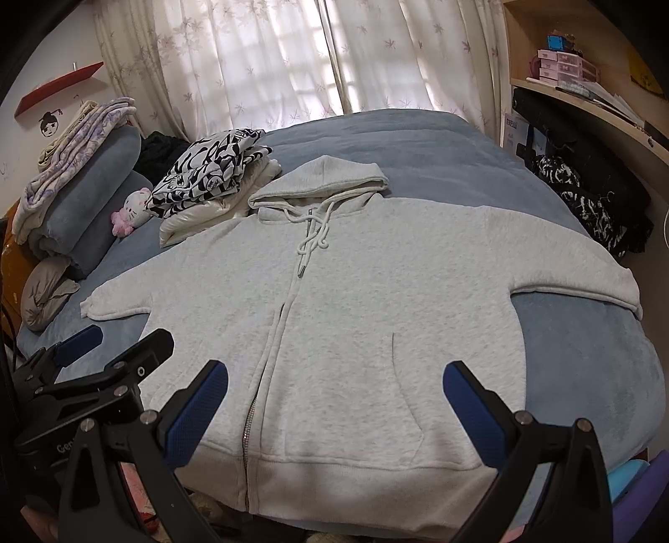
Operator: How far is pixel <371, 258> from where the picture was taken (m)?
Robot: 0.399 m
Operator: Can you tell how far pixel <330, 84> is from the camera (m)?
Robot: 1.055 m
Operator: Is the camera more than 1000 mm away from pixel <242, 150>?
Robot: No
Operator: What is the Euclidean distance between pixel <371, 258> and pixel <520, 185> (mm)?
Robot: 460 mm
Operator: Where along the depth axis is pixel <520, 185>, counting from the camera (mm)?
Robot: 474 mm
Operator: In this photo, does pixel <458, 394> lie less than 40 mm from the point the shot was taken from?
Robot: No
